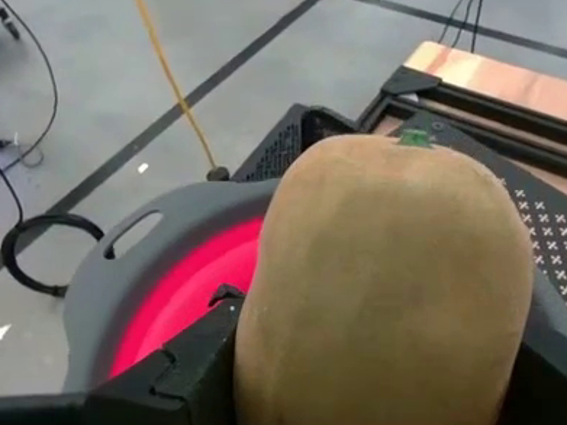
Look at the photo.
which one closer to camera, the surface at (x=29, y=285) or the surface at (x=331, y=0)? the surface at (x=29, y=285)
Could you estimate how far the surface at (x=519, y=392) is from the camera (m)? ~0.08 m
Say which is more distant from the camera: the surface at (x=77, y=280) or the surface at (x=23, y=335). the surface at (x=23, y=335)
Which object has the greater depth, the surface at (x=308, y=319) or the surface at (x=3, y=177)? the surface at (x=3, y=177)
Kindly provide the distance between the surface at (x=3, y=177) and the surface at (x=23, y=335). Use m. ~0.71 m
